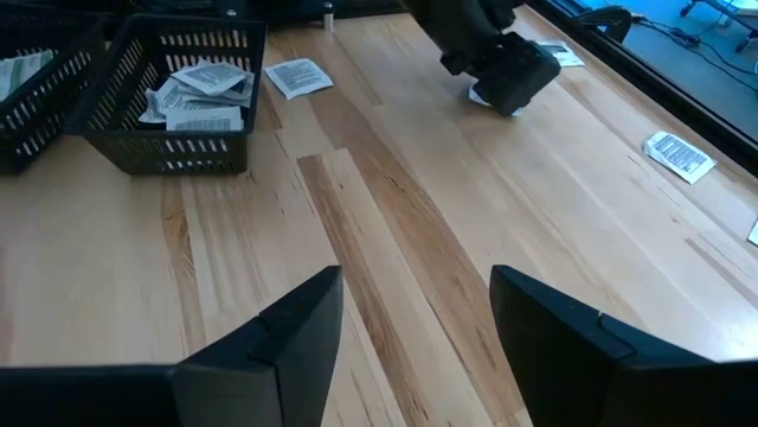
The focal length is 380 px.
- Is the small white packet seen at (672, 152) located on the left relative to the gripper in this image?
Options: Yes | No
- No
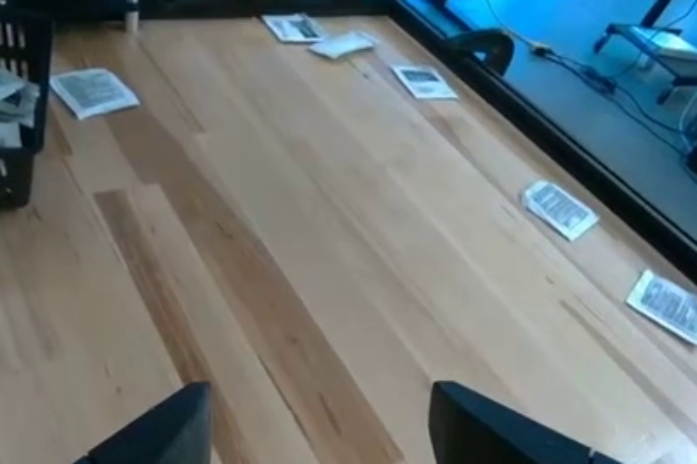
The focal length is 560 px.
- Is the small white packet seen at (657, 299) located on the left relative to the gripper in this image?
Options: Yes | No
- No
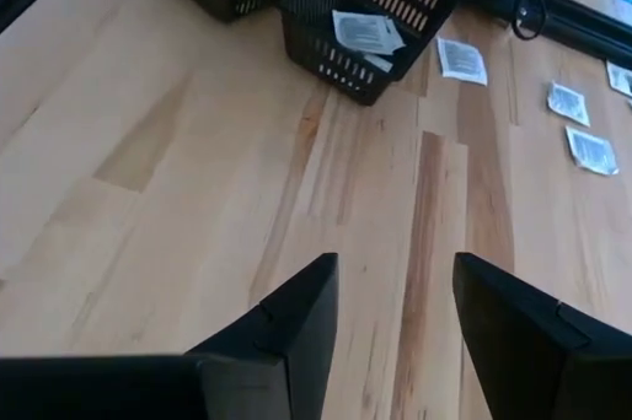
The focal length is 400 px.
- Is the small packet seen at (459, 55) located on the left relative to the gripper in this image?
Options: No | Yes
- No
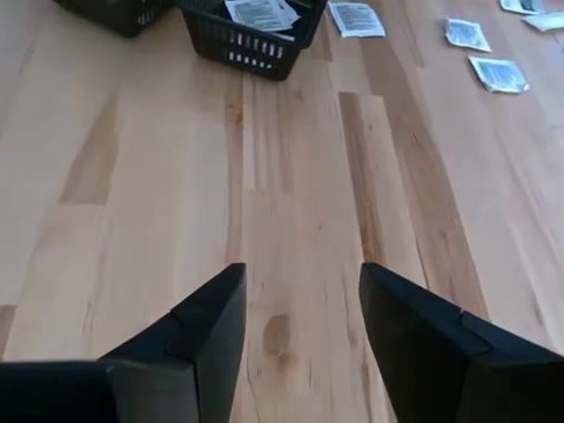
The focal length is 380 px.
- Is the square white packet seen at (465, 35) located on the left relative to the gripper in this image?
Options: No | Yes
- No
